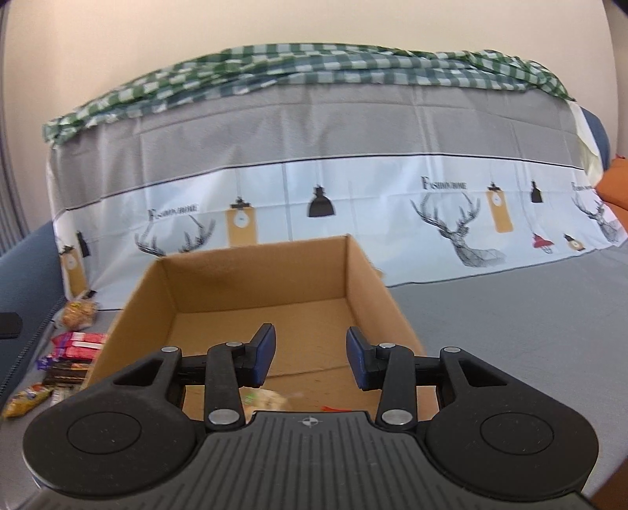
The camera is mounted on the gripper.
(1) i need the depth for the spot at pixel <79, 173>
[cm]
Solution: I'd say 52.1 cm.
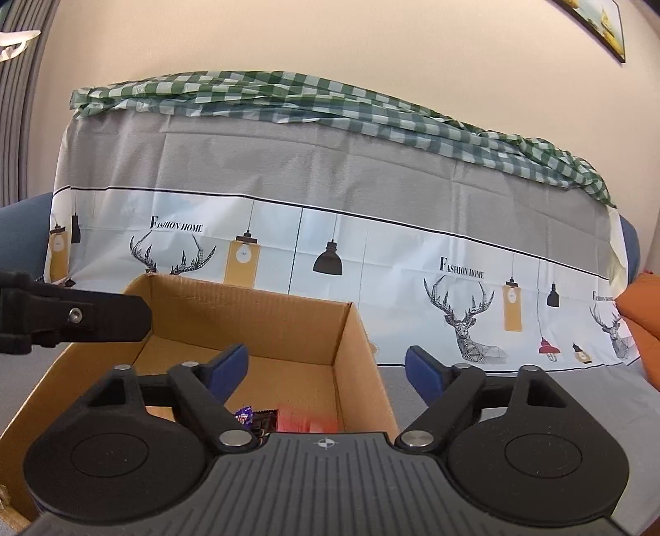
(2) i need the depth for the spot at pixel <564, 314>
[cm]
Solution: I'd say 65.9 cm.
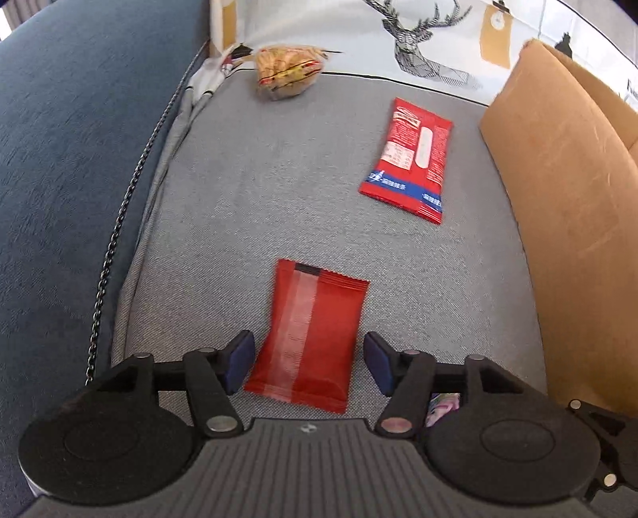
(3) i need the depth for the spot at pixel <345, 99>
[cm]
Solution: I'd say 25.9 cm.
